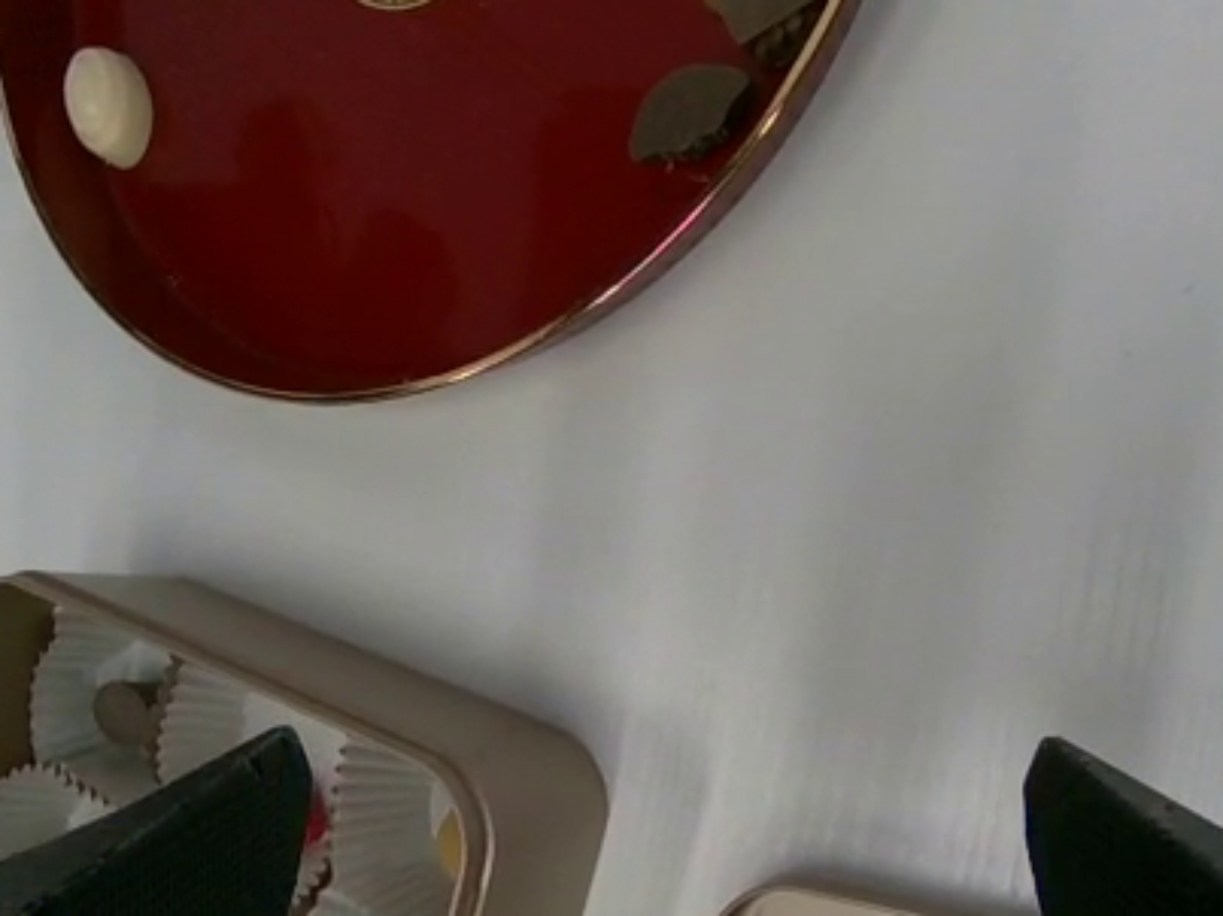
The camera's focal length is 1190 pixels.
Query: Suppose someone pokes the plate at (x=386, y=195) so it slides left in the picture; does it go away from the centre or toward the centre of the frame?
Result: away from the centre
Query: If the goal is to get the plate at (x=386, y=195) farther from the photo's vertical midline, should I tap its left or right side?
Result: right
